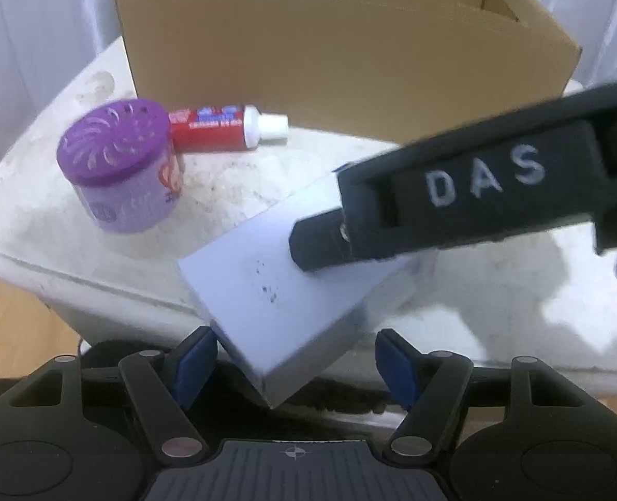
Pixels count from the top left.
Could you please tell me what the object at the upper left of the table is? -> A small round container with a purple lid.
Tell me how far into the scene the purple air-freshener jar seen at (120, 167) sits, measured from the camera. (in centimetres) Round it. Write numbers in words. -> Sixteen centimetres.
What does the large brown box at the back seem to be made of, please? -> It seems to be cardboard.
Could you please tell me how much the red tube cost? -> I'm sorry, but I can't tell its price from the photo.
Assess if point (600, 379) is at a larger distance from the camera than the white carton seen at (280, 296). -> Yes.
